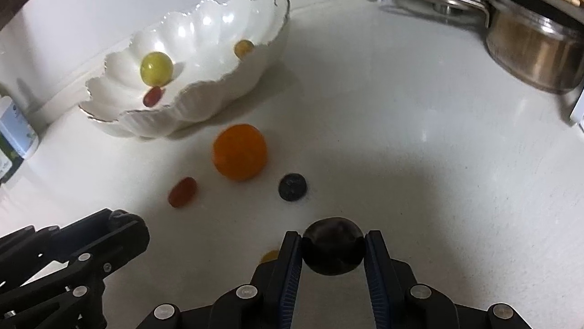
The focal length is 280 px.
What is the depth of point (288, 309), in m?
0.078
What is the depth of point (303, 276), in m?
0.171
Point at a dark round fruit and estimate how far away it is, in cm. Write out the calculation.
Pixel: (333, 246)
Endpoints: (330, 217), (336, 275)
Apparent size = √((336 − 330)² + (275 − 217)²) = 58 px
Physical size ≈ 2.5 cm
Depth = focal length × physical size / apparent size = 280 × 2.5 / 58 = 12.1 cm
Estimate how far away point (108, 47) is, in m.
0.351
